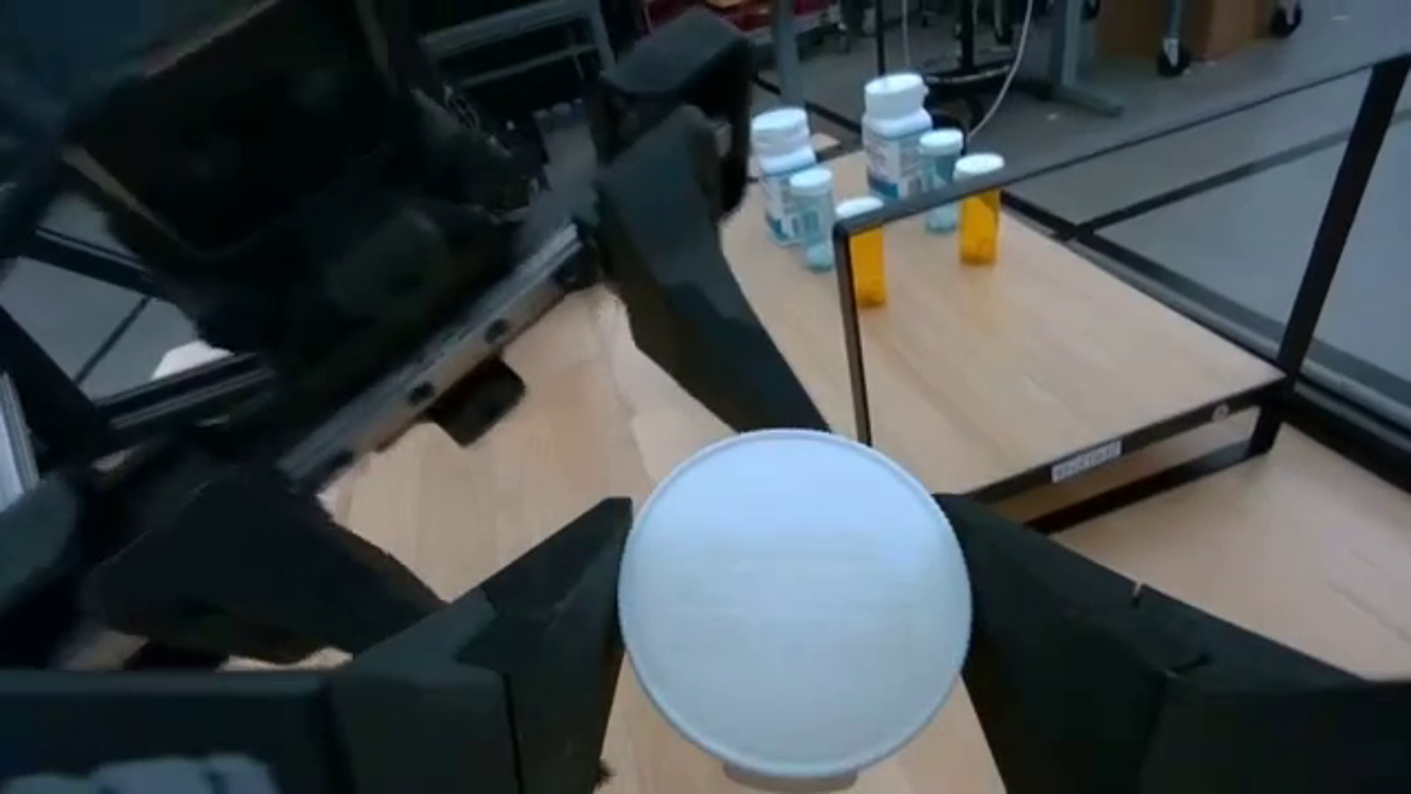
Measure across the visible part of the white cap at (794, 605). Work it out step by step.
Physical size ≈ 4.4 cm
Opposite edges: (620, 605), (971, 605)
Size in the image = 971 - 620 = 351 px
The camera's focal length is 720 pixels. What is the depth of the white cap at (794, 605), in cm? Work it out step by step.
Distance = focal length * physical size / size in the image = 720 * 4.4 / 351 = 9.0 cm
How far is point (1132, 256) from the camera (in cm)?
197.2
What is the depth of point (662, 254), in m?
0.137
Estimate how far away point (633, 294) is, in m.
0.154
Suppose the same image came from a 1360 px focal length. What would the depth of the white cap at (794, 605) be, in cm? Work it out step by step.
Distance = focal length * physical size / size in the image = 1360 * 4.4 / 351 = 17.0 cm
